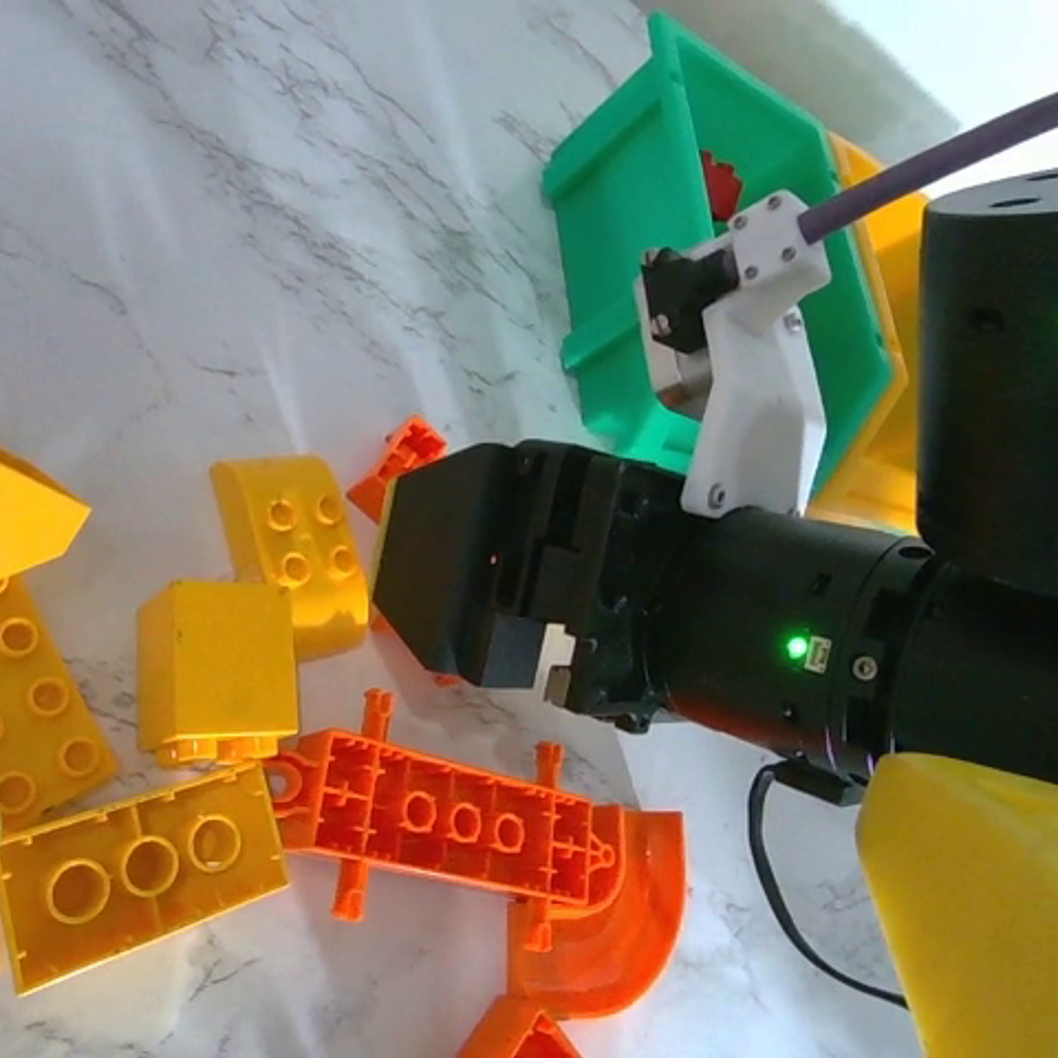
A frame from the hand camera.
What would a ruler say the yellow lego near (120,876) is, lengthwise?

62 mm

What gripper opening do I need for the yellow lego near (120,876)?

31 mm

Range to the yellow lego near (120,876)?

194 mm

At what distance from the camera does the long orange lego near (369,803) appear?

229 mm

